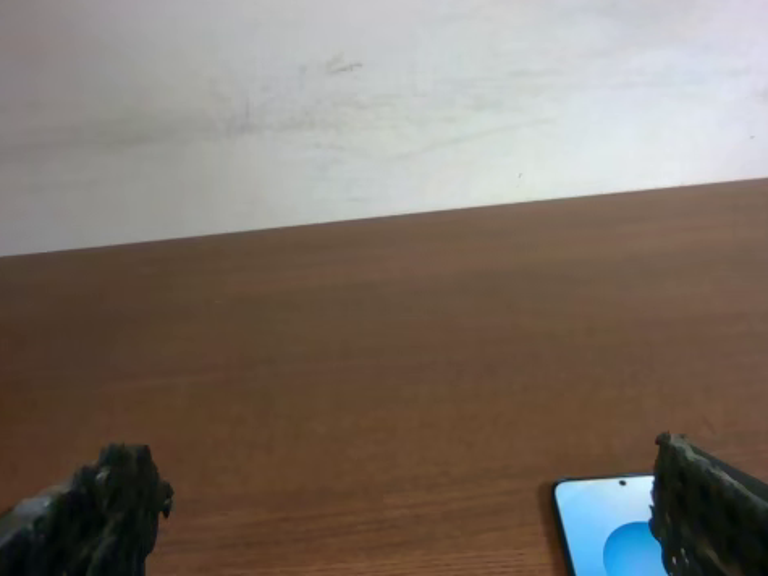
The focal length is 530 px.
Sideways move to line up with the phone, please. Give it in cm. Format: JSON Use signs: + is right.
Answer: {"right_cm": 10.0}
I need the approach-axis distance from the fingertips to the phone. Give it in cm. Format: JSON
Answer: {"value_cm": 11.9}
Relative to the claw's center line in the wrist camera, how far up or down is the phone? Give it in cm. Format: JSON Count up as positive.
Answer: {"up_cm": -14.4}
